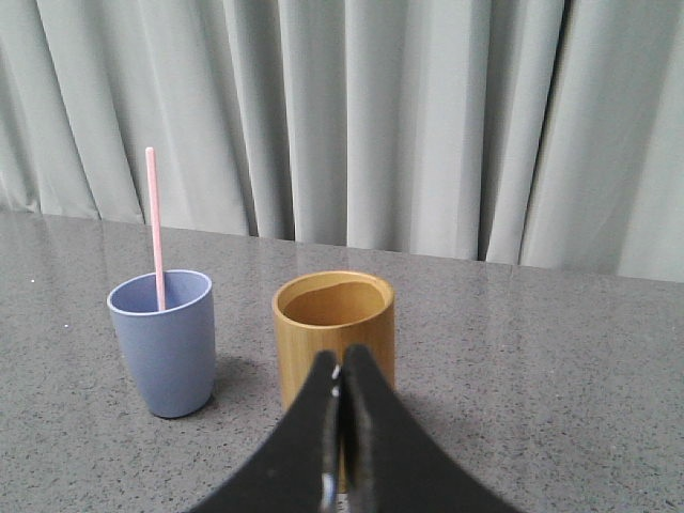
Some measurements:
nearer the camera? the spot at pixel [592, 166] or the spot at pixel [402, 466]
That's the spot at pixel [402, 466].
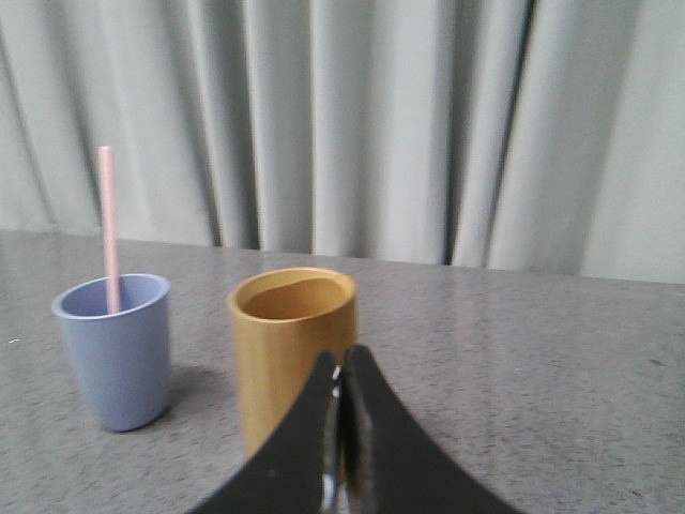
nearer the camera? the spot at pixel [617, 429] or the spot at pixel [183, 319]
That's the spot at pixel [617, 429].
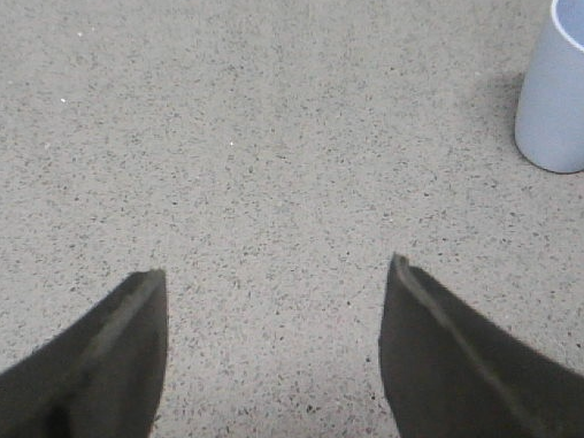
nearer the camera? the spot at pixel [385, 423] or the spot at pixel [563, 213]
That's the spot at pixel [385, 423].
